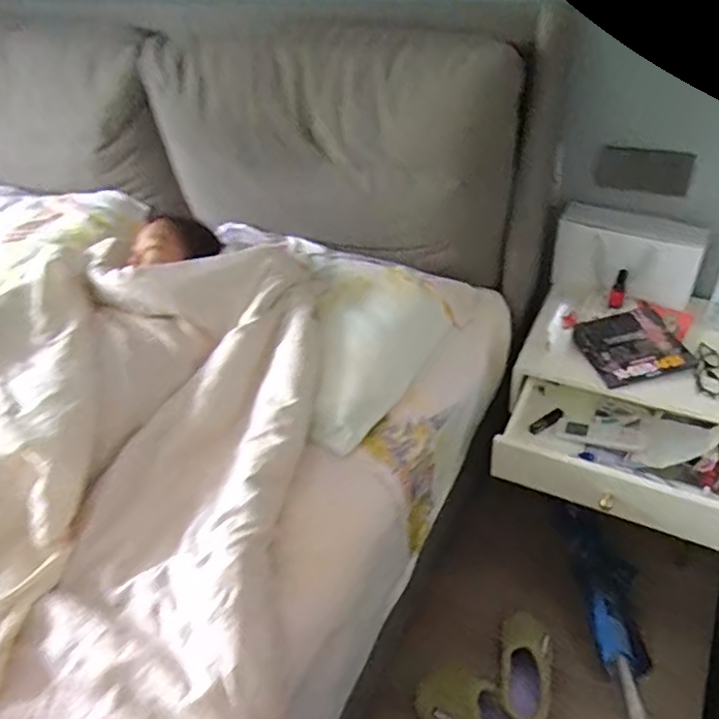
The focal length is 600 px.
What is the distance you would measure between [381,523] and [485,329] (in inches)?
18.09

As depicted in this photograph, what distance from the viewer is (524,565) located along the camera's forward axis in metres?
1.24

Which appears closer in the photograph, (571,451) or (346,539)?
(346,539)

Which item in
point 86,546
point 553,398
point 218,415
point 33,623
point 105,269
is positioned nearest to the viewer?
point 33,623

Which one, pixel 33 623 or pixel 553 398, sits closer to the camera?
pixel 33 623

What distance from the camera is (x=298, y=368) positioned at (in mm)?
1043

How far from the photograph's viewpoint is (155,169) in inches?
57.48

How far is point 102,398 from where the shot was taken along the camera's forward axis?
1.00 m

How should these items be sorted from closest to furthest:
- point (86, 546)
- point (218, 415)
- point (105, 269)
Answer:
point (86, 546)
point (218, 415)
point (105, 269)

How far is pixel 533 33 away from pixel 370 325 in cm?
57.1

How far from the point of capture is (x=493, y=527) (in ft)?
4.17

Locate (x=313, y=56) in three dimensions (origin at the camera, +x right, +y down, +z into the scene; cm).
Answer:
(-8.9, -58.6, 116.1)

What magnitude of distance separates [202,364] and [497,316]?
0.59m

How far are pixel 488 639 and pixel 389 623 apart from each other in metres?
0.20

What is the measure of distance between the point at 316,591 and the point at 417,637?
19.09 inches

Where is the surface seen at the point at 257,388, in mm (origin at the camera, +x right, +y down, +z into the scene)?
(-178, 51, 1049)

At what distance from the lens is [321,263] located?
4.105ft

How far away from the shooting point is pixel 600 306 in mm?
1293

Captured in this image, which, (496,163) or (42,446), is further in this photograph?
(496,163)

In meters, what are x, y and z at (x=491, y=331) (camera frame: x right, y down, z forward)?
(0.264, -0.057, 1.206)

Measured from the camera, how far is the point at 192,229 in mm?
1205

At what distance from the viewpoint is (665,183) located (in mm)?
1182

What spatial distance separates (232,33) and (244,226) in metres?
0.40
